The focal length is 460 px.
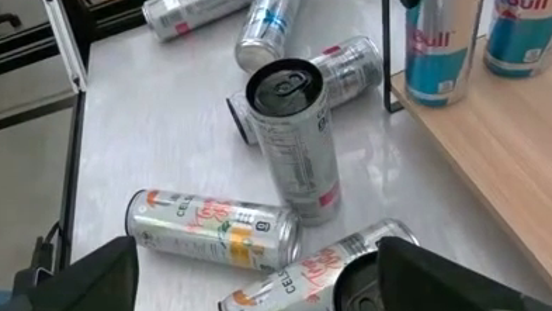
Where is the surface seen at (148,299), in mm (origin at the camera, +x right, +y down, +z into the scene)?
(-122, 137, 417)

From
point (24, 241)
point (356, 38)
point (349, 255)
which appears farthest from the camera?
point (24, 241)

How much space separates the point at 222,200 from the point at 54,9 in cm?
40.6

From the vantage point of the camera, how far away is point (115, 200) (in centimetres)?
49.6

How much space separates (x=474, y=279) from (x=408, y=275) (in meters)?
0.015

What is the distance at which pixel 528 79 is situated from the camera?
426 millimetres

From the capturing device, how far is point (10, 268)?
138.6cm

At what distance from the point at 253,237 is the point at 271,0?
30.5 centimetres

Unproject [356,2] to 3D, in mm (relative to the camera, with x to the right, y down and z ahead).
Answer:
(100, -196, 618)

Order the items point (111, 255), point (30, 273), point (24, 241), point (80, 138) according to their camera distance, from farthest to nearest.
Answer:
point (24, 241)
point (80, 138)
point (30, 273)
point (111, 255)

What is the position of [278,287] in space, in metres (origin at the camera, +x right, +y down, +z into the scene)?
(0.001, 0.100, 0.343)

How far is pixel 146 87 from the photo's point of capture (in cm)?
60.1

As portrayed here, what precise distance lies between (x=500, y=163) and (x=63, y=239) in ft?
1.400

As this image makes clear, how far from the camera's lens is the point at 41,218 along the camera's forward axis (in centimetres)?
148.9

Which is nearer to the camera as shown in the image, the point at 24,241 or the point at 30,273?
the point at 30,273

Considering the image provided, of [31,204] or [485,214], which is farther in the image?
[31,204]

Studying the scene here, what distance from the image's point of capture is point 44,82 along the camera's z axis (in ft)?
6.408

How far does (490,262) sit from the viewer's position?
38.7 cm

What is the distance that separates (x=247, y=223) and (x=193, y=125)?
0.204 metres

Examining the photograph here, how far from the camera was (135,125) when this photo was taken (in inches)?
22.13

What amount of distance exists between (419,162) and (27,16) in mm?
2228

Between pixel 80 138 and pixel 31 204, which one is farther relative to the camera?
pixel 31 204

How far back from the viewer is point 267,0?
551 mm
